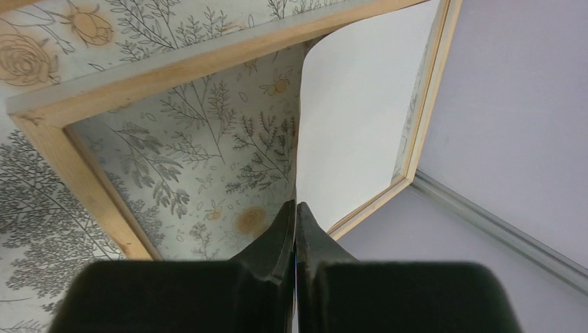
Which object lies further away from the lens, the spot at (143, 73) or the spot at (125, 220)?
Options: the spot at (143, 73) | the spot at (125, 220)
the spot at (125, 220)
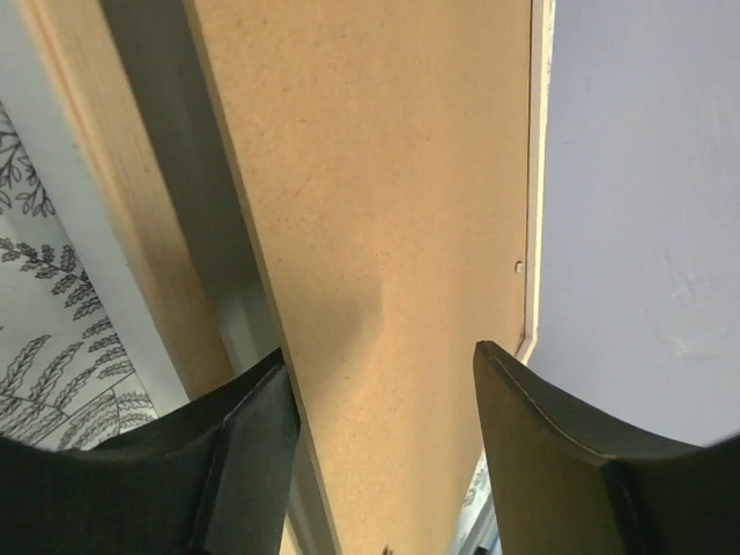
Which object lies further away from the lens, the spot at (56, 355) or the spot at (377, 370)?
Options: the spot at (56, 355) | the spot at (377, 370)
the spot at (377, 370)
